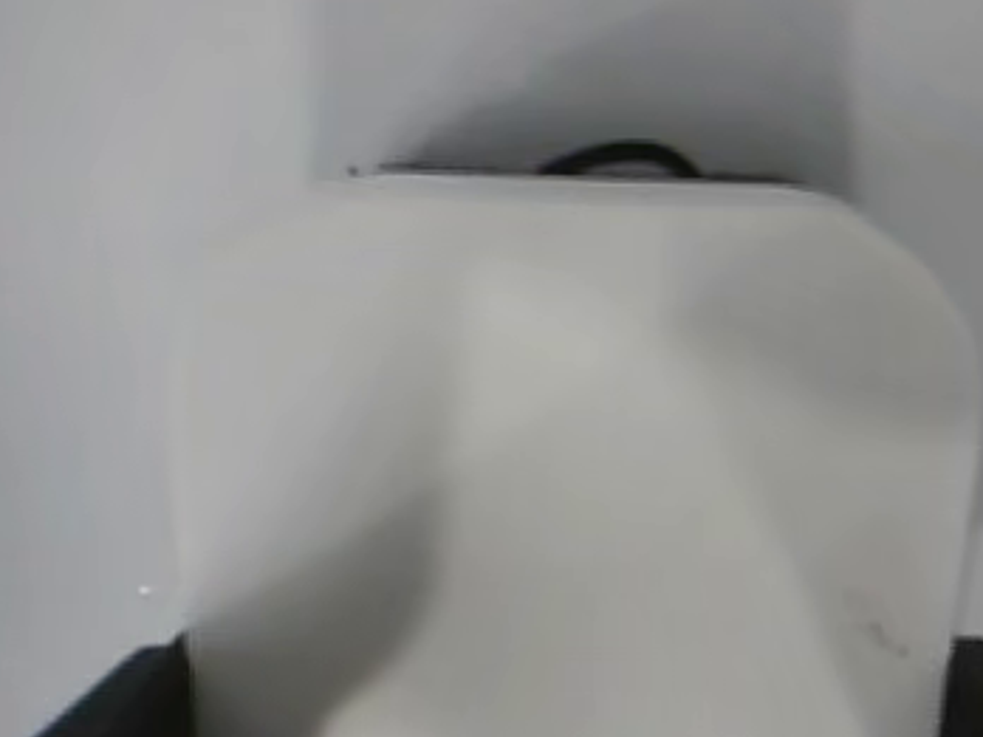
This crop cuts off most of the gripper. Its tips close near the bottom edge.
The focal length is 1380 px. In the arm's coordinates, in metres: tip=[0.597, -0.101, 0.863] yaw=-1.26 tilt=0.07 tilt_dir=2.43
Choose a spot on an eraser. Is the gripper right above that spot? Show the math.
Eraser: at (577, 662)
Going straight down, the gripper lands at: (558, 733)
Offset right in the image ≈ 0.002 m
Offset up in the image ≈ 0.014 m
Image right, in the arm's axes = (cos(yaw), sin(yaw)) = (cos(-1.26), sin(-1.26)) = (0.306, -0.952)
Image up, in the arm's axes = (-sin(yaw), cos(yaw)) = (0.952, 0.306)
Move = offset right · image right + offset up · image up = 0.002 · (0.306, -0.952) + 0.014 · (0.952, 0.306) = (0.014, 0.002) m
Target = tip + move = (0.597, -0.101) + (0.014, 0.002) = (0.611, -0.099) m
Length of the move = √(0.014² + 0.002²) = 0.014 m
Lined up (within 0.02 m)? 0.014 < 0.02, so yes
